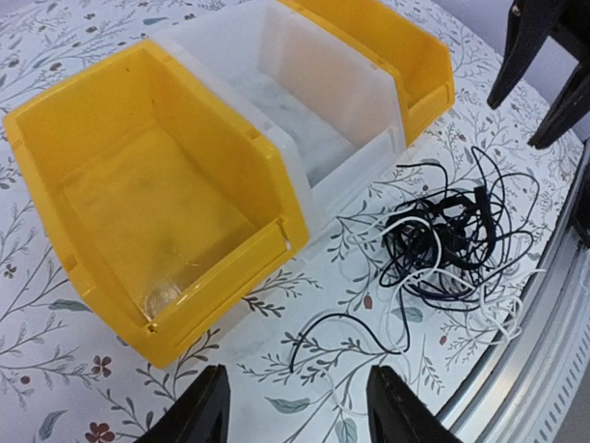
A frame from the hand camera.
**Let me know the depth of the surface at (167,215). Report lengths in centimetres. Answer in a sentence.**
The camera is 22.2 centimeters from the surface at (167,215).

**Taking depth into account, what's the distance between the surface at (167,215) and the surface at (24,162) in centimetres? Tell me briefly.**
Roughly 10.7 centimeters in a straight line.

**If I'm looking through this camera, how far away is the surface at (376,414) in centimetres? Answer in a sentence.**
Its depth is about 8.4 centimeters.

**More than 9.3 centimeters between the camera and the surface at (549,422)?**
Yep.

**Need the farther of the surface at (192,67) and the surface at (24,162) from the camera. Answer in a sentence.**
It would be the surface at (192,67).

